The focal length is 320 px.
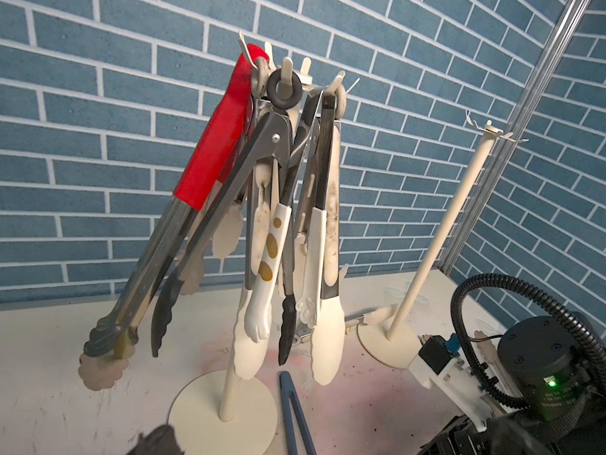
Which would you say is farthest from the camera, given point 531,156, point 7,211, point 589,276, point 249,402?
point 531,156

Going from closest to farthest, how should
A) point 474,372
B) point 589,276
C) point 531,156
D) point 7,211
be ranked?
point 474,372, point 7,211, point 589,276, point 531,156

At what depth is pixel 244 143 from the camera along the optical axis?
0.861 feet

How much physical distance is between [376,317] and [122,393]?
42.9 centimetres

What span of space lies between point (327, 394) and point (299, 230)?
0.338 meters

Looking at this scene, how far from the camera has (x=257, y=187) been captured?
9.80 inches

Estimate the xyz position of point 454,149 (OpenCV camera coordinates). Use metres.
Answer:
(0.389, -0.183, 0.791)

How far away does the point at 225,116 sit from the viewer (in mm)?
260

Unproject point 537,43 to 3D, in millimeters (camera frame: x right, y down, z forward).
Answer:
(559, -406, 726)

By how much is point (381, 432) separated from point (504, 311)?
594 mm

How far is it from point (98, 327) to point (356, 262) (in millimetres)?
635

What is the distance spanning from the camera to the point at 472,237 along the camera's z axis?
3.075 ft

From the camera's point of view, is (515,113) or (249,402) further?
(515,113)

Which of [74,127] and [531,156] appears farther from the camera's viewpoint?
[531,156]

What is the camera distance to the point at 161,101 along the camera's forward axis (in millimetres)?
506

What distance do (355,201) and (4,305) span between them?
62.7 cm

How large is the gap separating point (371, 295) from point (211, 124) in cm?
58.8

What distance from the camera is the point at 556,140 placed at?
73.7 centimetres

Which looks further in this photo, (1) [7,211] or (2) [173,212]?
(1) [7,211]

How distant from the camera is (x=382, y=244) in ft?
2.833

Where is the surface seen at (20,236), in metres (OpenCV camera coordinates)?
(-0.421, 0.014, 0.528)

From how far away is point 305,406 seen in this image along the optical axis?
0.475m

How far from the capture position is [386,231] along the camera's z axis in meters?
0.841
